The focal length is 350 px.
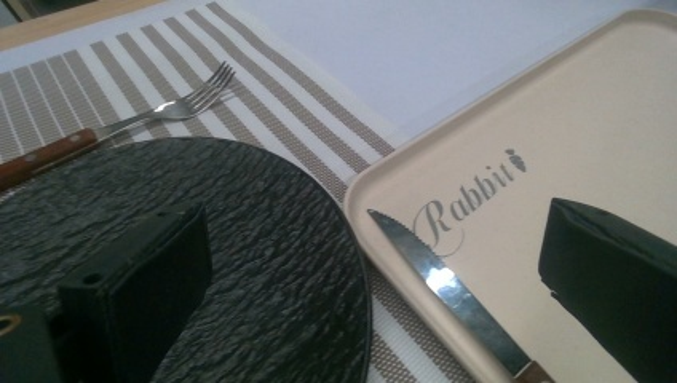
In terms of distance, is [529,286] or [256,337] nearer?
[256,337]

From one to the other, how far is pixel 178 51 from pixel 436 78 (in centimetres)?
22.6

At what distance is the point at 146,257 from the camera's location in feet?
0.22

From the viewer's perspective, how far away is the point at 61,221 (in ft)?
0.60

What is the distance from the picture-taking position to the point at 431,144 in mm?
233

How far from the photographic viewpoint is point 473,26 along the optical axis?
0.33 meters

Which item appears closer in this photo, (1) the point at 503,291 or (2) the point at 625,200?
(1) the point at 503,291

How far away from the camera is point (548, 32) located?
328 mm

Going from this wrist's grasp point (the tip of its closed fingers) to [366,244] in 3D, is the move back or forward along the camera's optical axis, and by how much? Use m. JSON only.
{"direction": "forward", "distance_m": 0.073}

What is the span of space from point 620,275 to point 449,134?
0.599 feet

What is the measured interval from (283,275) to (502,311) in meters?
0.11

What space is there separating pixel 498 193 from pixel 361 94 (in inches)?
4.98

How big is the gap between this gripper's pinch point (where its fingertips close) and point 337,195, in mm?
102

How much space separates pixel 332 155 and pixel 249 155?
0.06 metres

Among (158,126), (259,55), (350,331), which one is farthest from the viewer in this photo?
(259,55)

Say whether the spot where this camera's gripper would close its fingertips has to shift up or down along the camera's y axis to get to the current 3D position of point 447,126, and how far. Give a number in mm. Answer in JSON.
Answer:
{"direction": "up", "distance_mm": 52}

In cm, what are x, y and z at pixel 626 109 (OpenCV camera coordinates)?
(21.7, -6.2, 25.9)

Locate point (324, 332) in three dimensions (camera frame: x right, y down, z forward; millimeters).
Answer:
(-6, 62, 152)

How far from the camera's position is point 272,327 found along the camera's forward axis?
0.16 m

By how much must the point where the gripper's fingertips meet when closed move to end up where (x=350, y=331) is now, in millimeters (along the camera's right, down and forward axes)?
(-5, 53, 35)

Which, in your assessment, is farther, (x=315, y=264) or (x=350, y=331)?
(x=315, y=264)

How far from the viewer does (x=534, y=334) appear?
0.17 meters

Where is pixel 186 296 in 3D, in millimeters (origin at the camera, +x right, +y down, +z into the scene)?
(-35, 24, 78)

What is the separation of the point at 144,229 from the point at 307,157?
0.531 ft

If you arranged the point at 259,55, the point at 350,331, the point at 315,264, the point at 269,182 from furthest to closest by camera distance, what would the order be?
the point at 259,55, the point at 269,182, the point at 315,264, the point at 350,331

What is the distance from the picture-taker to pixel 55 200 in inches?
7.40

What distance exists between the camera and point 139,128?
248 millimetres
